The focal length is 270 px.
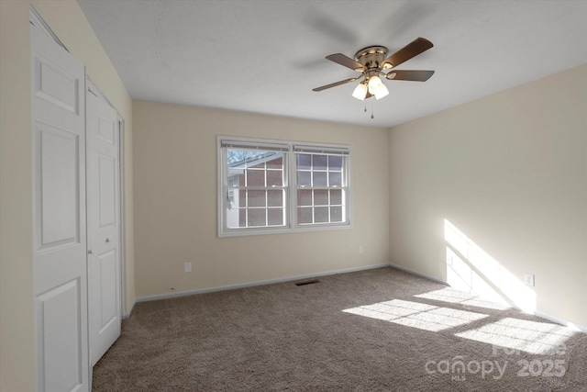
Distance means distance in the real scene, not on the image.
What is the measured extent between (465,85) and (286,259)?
325 centimetres

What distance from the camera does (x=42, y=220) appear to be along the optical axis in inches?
52.6

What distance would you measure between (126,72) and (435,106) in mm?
3769

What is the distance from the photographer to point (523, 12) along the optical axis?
185 cm

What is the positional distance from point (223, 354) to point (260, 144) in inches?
110

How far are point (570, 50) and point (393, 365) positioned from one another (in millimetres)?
3018

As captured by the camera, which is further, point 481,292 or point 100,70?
point 481,292

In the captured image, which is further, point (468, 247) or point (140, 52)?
point (468, 247)

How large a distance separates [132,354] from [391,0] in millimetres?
3306

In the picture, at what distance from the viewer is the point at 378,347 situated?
2.39m

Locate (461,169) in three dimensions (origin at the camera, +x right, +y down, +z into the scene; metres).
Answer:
(2.32, -0.37, 3.77)

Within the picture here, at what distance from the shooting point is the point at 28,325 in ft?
3.96

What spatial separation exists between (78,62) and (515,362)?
12.3 ft

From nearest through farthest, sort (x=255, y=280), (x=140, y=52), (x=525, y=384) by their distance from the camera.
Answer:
(x=525, y=384) → (x=140, y=52) → (x=255, y=280)

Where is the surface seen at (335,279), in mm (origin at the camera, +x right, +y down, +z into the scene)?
(658, 1315, 4320)

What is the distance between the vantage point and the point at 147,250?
11.5ft

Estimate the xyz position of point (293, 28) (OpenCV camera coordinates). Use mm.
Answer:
(3, -1226, 2014)

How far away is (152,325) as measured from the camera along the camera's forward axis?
2.84 meters

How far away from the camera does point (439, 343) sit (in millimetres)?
2428

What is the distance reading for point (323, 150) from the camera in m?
4.60

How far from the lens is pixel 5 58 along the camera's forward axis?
1062 millimetres

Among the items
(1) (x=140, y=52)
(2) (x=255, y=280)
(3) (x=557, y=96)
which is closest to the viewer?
(1) (x=140, y=52)

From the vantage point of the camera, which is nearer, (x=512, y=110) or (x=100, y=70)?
(x=100, y=70)
